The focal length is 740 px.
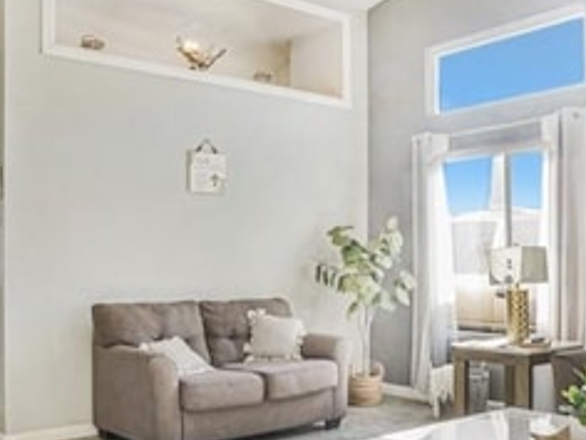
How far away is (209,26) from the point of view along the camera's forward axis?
21.9ft

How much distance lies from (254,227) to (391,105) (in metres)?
1.64

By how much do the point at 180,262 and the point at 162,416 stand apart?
4.99 feet

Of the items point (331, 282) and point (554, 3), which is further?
point (331, 282)

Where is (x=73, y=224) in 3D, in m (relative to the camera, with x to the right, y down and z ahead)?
(-1.38, 0.07, 4.97)

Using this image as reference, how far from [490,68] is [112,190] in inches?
114

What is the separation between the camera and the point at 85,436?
482 centimetres

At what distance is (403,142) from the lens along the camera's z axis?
20.6 feet

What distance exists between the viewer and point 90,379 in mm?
4912

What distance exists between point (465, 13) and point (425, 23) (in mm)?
410

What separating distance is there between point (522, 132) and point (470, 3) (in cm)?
117

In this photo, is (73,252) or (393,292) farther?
(393,292)

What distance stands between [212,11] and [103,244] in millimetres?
2294

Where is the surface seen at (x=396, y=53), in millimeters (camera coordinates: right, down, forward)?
(897, -1354, 6452)

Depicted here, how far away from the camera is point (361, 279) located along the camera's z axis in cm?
583

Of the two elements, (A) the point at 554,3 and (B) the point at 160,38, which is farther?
(B) the point at 160,38

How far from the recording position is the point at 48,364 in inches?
188

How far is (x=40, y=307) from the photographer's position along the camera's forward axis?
4.79m

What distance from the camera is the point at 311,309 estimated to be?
242 inches

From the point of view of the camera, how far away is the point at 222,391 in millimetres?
4262

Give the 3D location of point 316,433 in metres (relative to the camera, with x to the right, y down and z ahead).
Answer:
(0.16, 1.43, 4.77)
